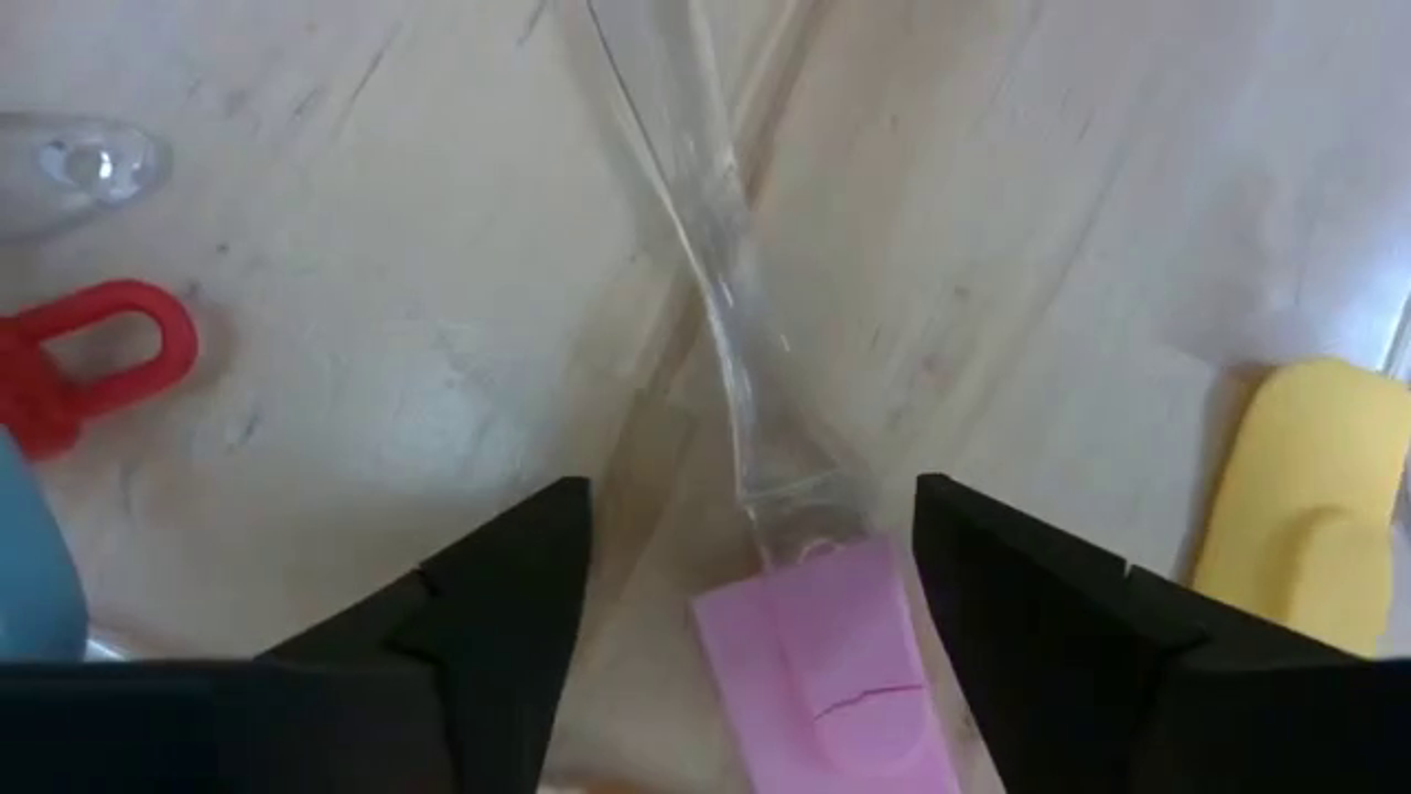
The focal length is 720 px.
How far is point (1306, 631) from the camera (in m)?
0.121
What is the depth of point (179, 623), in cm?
10.4
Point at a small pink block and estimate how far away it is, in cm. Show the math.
Position in the image: (827, 664)
Opposite edges: (728, 714), (920, 663)
Size in the image = sqrt((920 - 728)^2 + (714 - 663)^2) = 199 px
True size ≈ 3.2 cm
Depth = focal length * true size / size in the image = 720 * 3.2 / 199 = 11.6 cm
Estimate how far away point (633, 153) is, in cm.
11.6
